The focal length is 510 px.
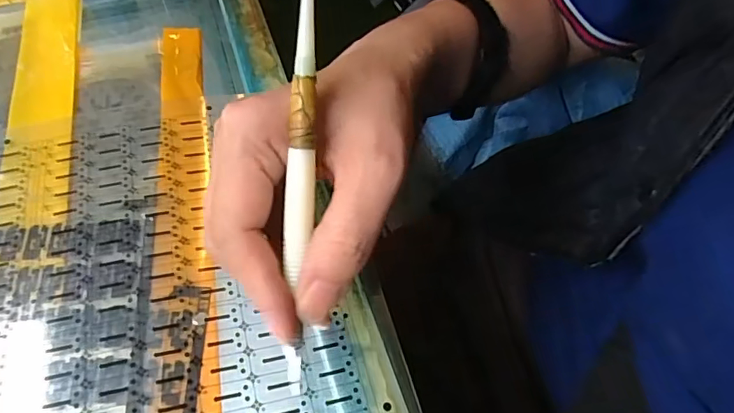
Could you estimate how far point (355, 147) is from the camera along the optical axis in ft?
0.597

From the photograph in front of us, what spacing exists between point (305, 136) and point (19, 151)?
0.511 feet

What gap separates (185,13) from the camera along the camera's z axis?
1.797 ft

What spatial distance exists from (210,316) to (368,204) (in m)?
0.082

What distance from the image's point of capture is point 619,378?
31.5 centimetres

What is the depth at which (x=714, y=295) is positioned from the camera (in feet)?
0.740

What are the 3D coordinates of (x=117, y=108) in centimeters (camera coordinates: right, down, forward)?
(-13.1, -5.1, 24.6)

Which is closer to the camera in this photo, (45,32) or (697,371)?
(697,371)

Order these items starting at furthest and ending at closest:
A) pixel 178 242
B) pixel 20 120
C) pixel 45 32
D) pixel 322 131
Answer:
pixel 45 32 → pixel 20 120 → pixel 178 242 → pixel 322 131

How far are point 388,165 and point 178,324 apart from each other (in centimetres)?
10.4

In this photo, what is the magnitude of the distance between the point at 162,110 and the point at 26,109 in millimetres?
72

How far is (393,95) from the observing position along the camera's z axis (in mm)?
198

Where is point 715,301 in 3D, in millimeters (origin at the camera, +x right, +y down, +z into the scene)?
(137, 37, 226)

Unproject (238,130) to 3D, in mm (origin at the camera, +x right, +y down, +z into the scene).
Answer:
(-46, -27, 174)

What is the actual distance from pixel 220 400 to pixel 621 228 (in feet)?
0.658

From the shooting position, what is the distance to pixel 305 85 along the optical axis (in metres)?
0.171

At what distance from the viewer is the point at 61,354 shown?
18.1 cm

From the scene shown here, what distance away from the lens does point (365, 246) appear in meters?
0.175

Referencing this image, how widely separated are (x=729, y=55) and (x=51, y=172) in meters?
0.290

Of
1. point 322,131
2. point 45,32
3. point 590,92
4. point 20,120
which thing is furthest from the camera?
point 590,92

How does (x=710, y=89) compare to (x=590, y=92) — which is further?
(x=590, y=92)

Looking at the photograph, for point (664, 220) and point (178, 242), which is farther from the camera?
point (664, 220)

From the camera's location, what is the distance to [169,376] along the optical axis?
7.31 inches
